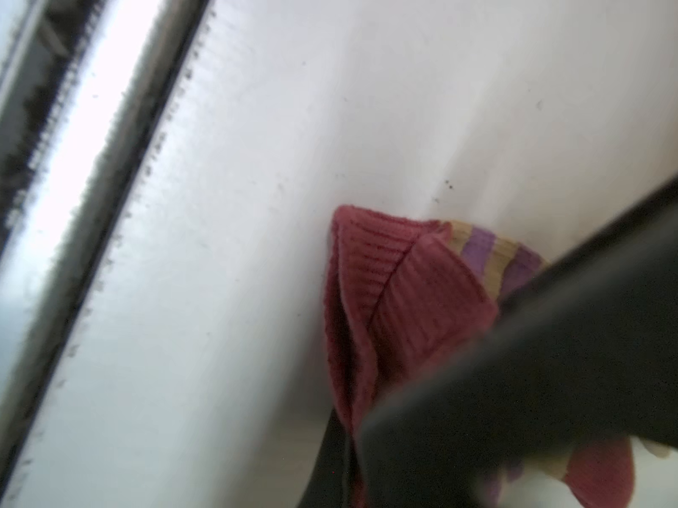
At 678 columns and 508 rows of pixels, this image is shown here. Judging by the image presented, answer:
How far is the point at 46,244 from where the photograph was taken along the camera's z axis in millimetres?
66

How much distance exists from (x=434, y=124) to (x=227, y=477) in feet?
0.400

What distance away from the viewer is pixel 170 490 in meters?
0.088

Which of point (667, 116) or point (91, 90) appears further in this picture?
point (667, 116)

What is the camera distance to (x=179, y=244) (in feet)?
0.246

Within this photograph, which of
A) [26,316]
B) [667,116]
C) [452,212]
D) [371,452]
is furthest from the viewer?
[667,116]

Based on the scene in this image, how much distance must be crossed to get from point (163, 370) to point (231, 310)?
22 mm

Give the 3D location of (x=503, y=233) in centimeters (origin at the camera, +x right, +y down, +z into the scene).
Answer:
(6.3, -0.7, 10.5)

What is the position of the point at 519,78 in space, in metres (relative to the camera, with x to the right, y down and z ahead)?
(0.063, -0.057, 0.093)

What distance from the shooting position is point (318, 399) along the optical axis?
0.315 ft

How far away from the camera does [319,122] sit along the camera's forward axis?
78 millimetres

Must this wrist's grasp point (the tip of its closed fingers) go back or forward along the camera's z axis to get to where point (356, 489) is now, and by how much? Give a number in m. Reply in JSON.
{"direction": "back", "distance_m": 0.034}

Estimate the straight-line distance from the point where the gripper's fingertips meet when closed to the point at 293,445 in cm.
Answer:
2.3

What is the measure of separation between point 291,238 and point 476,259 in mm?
65

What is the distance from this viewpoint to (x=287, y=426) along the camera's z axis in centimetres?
9.4

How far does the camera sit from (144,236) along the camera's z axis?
73mm

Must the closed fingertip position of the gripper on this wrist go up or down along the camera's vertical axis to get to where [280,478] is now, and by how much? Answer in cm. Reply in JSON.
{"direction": "down", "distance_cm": 2.1}

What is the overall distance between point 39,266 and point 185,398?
4.5 cm

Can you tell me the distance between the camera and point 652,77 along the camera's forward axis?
113 mm

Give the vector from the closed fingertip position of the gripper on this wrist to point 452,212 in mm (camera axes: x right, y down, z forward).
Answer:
(34, -62, 1)

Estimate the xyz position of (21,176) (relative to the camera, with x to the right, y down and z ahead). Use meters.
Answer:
(-0.066, -0.015, 0.064)

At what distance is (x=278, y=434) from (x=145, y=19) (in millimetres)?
108

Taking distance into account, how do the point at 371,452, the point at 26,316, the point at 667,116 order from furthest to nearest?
the point at 667,116 → the point at 26,316 → the point at 371,452

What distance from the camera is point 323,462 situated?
0.214 ft

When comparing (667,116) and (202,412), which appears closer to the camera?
(202,412)

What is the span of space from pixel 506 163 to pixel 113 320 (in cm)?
12.8
